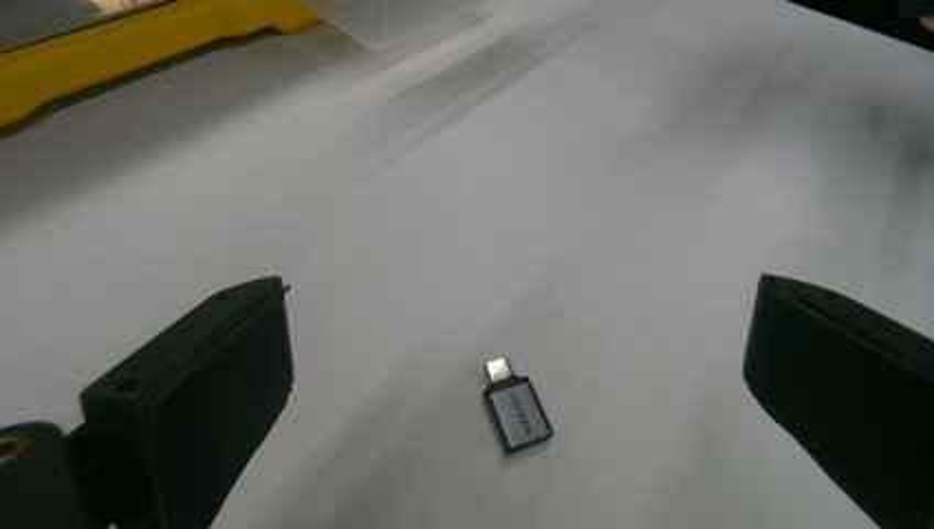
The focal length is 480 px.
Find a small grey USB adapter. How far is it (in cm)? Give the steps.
Position in the image: (509, 400)
Opposite edges: (495, 359), (530, 445)
Span in pixels = √((530 − 495)² + (445 − 359)²) = 93 px
Real span ≈ 2.8 cm
Distance from the camera = focal length × real span / span in pixels = 480 × 2.8 / 93 = 14.5 cm
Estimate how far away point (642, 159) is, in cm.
21.8
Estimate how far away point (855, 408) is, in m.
0.070
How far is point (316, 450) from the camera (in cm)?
12.9
